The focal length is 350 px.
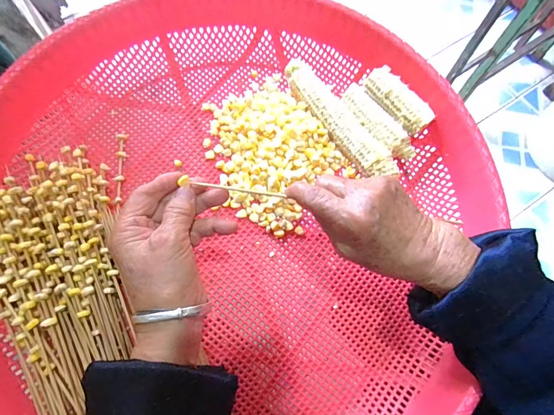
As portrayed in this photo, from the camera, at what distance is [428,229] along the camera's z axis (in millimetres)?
270

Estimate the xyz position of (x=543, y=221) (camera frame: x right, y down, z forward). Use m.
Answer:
(0.651, 0.034, 0.845)

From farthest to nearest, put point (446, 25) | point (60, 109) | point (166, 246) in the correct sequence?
1. point (446, 25)
2. point (60, 109)
3. point (166, 246)

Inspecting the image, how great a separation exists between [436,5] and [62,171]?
124.5cm

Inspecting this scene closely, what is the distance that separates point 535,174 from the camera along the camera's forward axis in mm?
891

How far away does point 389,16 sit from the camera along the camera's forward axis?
4.199ft

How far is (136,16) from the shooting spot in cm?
38.2

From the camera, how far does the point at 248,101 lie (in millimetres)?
401

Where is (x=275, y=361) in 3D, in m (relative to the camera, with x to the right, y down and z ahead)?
(-0.001, 0.150, 0.339)

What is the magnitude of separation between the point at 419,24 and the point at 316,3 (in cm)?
102.1

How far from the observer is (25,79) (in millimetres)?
351

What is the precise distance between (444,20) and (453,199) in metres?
1.024

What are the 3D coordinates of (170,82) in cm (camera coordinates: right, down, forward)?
(-12.7, -15.0, 41.6)

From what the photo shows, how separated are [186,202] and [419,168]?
270 mm

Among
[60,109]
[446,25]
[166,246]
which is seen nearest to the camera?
[166,246]

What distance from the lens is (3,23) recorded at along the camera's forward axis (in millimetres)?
796

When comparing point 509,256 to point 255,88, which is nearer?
point 509,256

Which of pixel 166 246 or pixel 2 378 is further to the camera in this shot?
pixel 2 378

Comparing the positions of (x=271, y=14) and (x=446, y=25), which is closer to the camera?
(x=271, y=14)

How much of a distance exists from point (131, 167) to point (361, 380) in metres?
0.325

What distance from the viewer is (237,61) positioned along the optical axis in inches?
16.83

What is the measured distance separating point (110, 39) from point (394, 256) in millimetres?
375

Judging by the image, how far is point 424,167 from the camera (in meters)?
0.397
